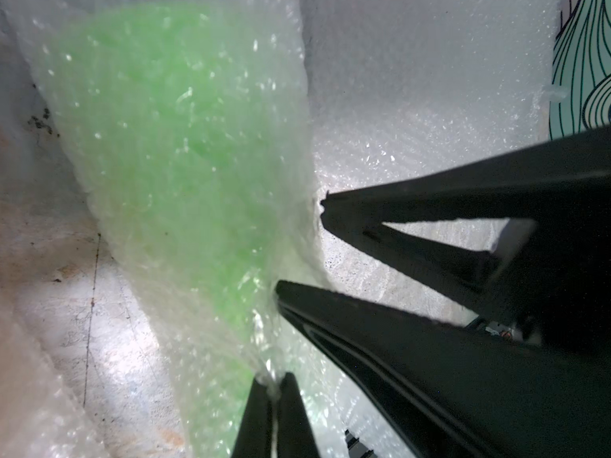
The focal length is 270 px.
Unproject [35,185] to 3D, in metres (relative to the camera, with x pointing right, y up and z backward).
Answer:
(-0.127, 0.019, -0.109)

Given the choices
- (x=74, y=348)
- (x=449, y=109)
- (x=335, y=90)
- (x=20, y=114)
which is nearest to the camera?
(x=20, y=114)

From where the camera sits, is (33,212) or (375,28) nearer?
(33,212)

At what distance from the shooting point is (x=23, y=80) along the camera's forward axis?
103mm

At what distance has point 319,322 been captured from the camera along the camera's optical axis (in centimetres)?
8.3

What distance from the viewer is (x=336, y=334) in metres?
0.078

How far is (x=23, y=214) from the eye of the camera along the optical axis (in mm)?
107

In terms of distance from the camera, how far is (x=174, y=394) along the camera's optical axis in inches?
6.30

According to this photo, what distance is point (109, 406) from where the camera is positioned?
0.453ft

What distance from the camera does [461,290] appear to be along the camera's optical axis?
0.377 feet

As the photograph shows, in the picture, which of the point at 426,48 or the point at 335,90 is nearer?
the point at 335,90

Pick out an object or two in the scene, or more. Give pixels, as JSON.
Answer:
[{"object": "bubble wrap sleeve", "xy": [184, 152]}]

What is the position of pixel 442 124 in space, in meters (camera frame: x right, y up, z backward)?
(0.140, 0.102, -0.298)

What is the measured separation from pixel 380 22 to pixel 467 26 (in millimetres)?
136

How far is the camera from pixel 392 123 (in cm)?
25.2

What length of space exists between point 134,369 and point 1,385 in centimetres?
5.7

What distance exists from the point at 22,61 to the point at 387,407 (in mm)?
193

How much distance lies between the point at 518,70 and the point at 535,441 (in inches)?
18.41
